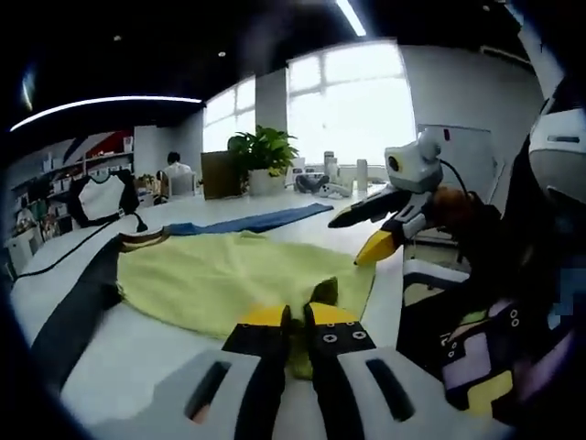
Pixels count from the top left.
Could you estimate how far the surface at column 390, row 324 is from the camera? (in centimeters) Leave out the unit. 13.0
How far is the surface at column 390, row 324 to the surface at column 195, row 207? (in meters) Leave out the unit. 0.803
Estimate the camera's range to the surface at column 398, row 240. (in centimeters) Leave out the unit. 20.0
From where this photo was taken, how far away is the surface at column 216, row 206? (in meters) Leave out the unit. 0.719
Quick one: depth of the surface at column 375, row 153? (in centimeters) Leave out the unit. 212.9
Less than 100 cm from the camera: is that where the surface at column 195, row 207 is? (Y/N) Y.
